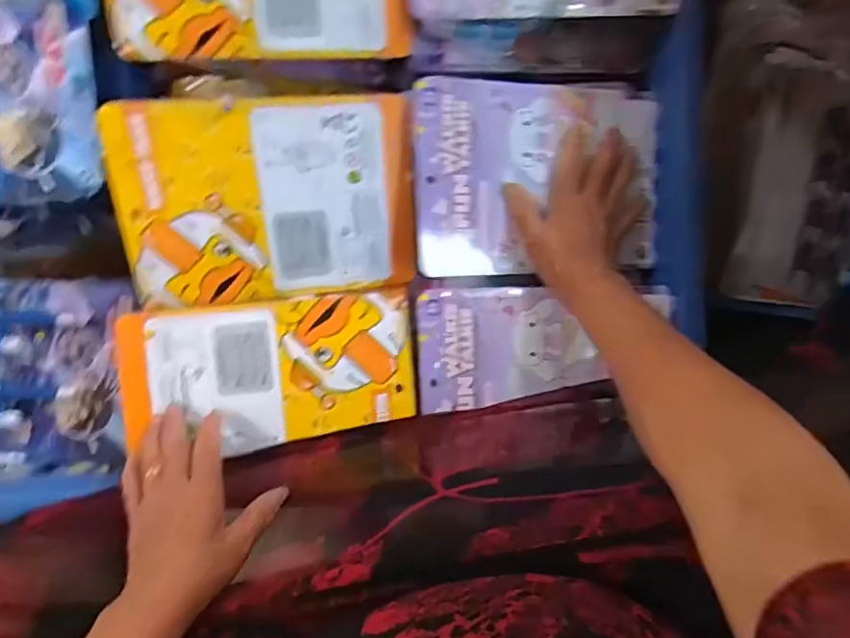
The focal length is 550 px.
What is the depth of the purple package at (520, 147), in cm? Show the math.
Edges: (414, 176), (654, 176)
True span ≈ 22.6 cm
Apparent span = 654 − 414 = 240 px
Distance = focal length × true span / apparent span = 550 × 22.6 / 240 = 51.8 cm
